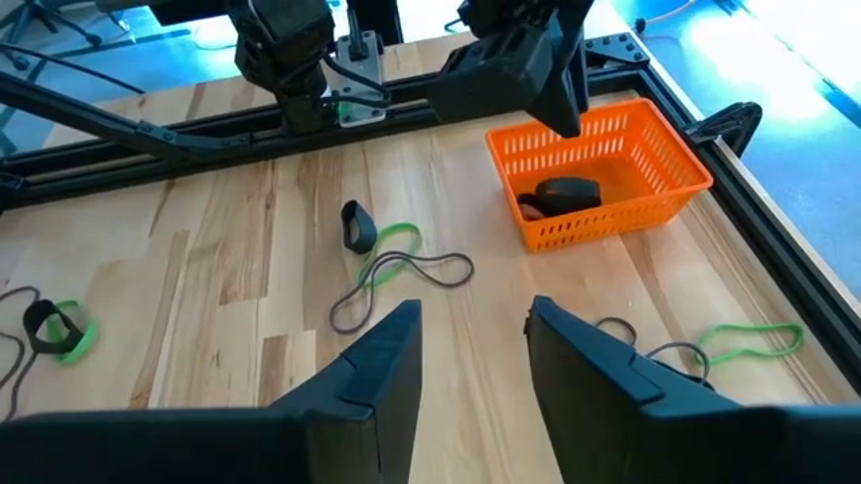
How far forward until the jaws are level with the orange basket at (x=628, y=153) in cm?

32.5 centimeters

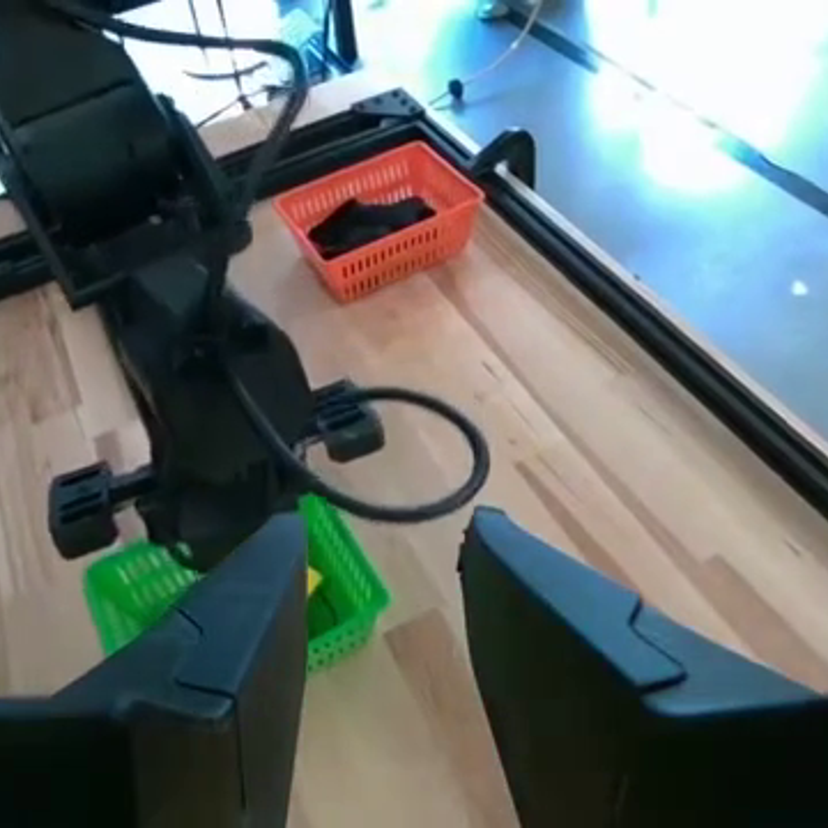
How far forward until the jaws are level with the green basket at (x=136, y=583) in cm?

30.3 centimeters

